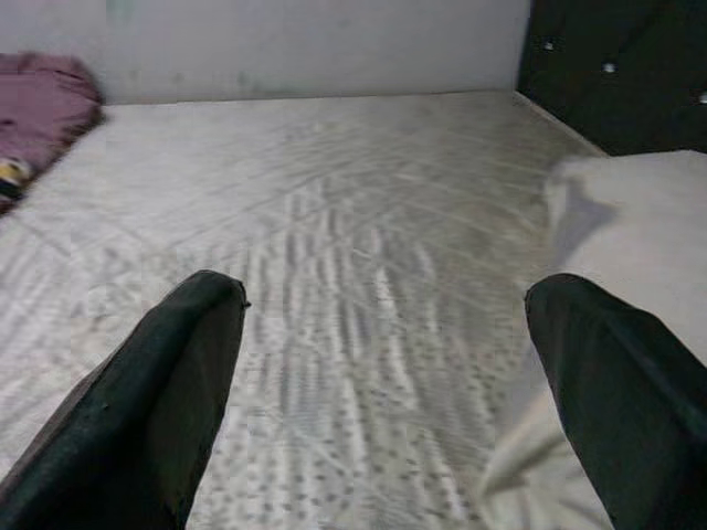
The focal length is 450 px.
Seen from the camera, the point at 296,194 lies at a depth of 86.4 centimeters.
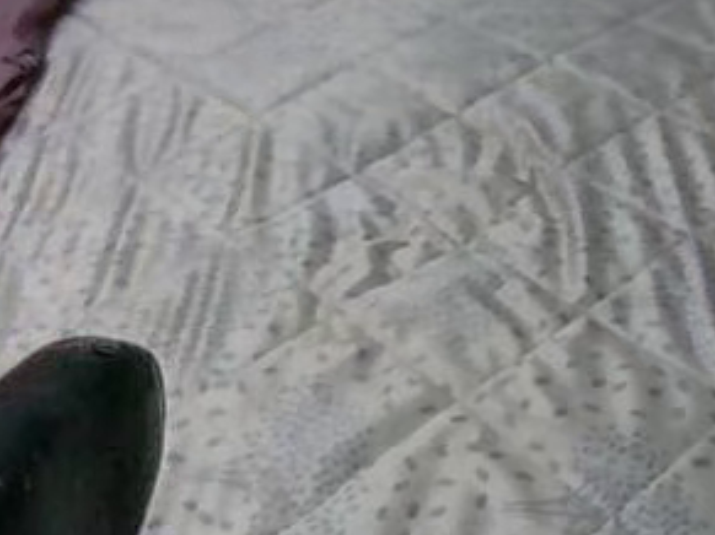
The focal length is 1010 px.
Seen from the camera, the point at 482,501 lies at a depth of 45.3 centimeters.
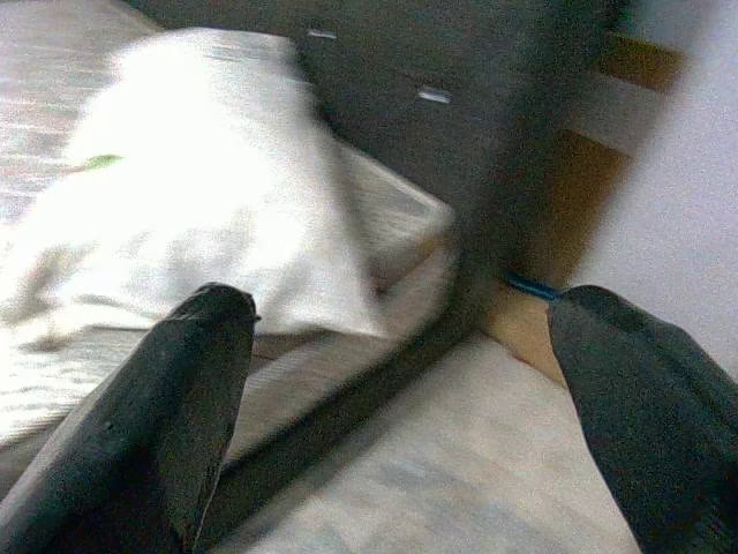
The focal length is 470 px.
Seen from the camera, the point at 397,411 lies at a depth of 95.2 centimeters.
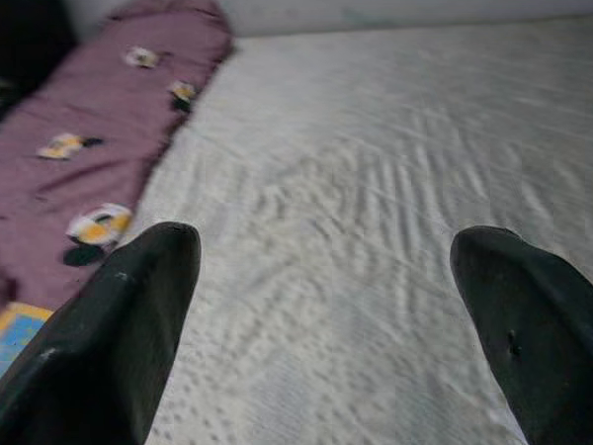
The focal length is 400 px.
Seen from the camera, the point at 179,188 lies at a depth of 72.2 centimeters.
